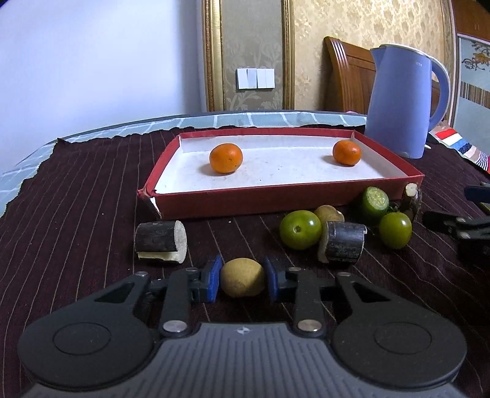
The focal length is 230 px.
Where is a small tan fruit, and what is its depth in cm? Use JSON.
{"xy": [243, 278], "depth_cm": 12.8}
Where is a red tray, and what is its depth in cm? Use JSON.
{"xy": [285, 200], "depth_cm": 21.3}
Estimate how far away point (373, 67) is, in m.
1.016
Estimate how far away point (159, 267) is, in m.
0.170
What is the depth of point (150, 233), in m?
0.162
